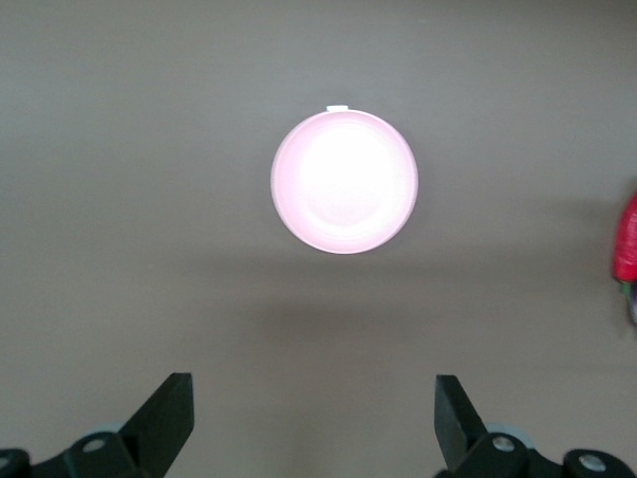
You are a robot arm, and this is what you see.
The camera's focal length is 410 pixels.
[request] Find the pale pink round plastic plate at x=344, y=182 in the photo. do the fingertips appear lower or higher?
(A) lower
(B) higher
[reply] A
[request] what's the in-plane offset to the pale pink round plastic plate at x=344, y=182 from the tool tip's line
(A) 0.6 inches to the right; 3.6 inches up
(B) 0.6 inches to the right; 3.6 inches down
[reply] A
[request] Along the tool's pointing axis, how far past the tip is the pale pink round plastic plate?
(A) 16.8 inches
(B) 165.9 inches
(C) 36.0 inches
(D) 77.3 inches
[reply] A
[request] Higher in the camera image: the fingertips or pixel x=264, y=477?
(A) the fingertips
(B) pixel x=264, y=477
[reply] A
